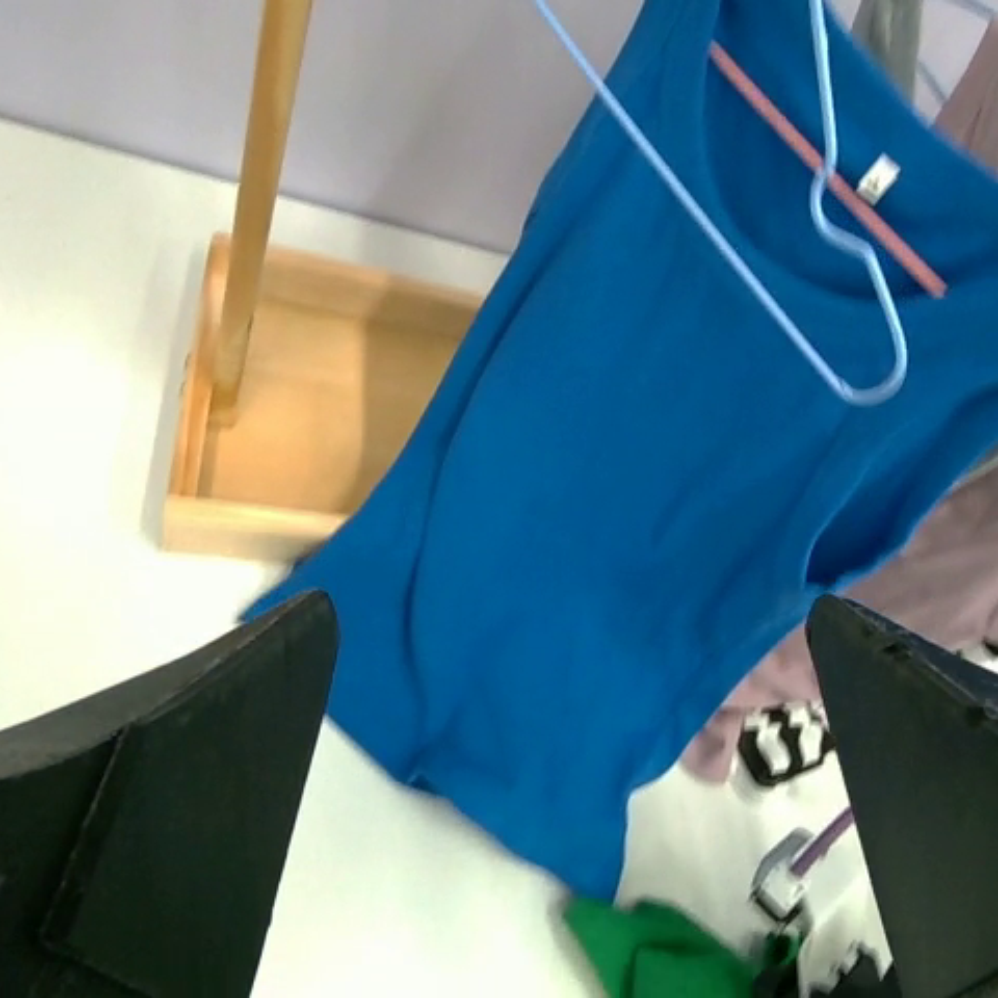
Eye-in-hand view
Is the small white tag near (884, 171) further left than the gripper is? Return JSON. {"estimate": false}
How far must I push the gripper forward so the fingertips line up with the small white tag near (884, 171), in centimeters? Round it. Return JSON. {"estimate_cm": 27}
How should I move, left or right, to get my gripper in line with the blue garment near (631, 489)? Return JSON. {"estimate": "right"}
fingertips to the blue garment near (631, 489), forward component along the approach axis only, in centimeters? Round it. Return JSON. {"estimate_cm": 26}
